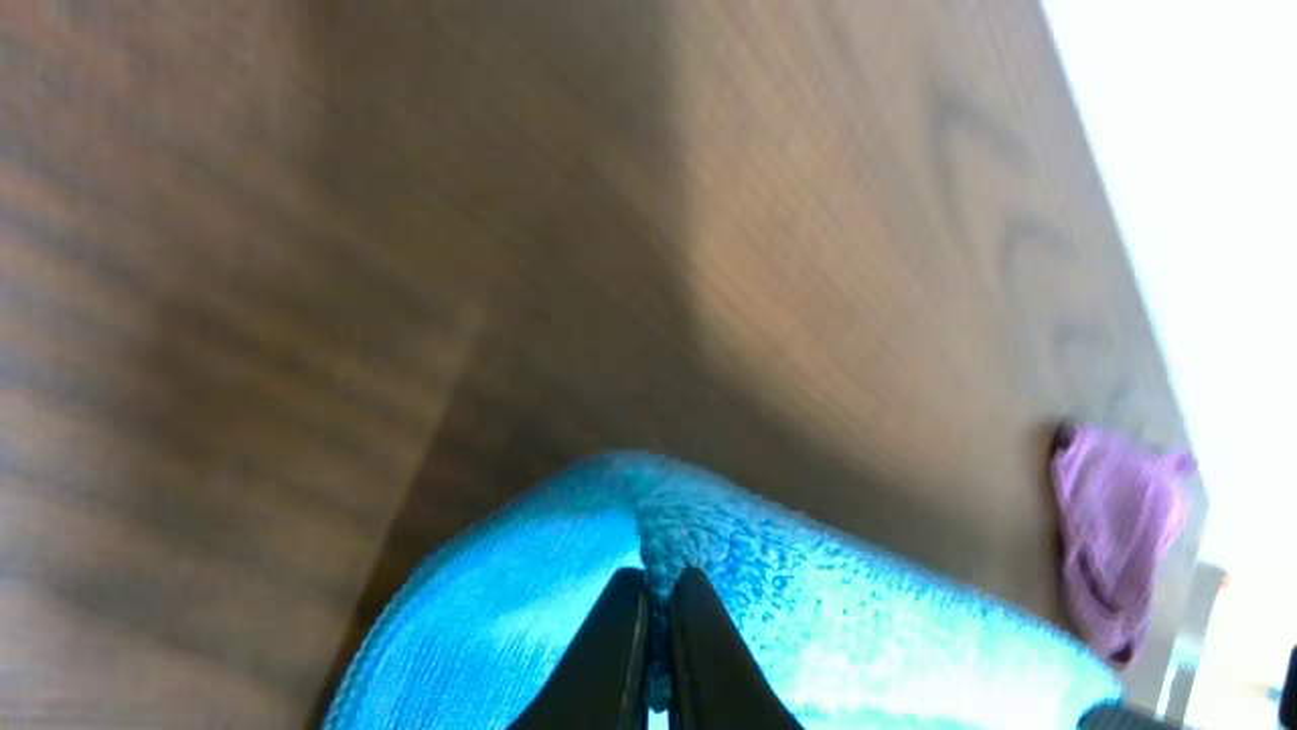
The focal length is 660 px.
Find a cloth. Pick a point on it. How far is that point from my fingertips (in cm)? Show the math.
Where the fingertips would meet: pixel (646, 599), depth ≈ 9.5 cm
Cloth: pixel (1123, 503), depth ≈ 47.4 cm
Forward = object depth - fingertip depth = 47.4 - 9.5 = 37.9 cm
Right of the fingertips ≈ 34.3 cm
Down from the fingertips ≈ 6.7 cm
Distance = sqrt(forward^2 + right^2 + down^2) = sqrt(37.9^2 + 34.3^2 + 6.7^2) = 51.6 cm
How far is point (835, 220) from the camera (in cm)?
22.5
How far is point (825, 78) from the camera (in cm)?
21.0
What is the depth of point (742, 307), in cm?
20.2
